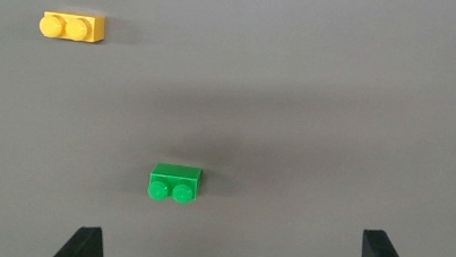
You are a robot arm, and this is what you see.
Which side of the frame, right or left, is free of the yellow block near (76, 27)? right
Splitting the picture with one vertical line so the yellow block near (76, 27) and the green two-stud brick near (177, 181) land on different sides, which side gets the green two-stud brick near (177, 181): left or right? right
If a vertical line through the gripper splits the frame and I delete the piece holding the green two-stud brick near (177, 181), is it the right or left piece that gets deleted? left
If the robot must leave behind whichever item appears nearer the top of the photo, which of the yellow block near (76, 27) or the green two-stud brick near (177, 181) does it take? the green two-stud brick
